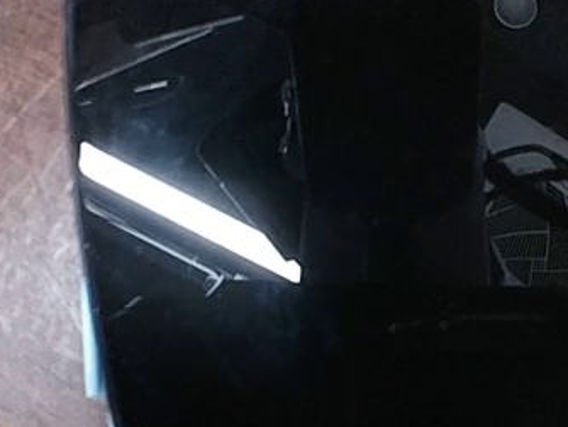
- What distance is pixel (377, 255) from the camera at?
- 70 millimeters or so.
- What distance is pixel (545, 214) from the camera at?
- 67 millimeters or so.
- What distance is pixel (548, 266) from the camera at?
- 68 millimeters or so.
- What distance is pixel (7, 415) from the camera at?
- 90 millimeters or so.
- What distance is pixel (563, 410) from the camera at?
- 71 millimeters or so.
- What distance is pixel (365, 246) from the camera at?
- 70 millimeters or so.
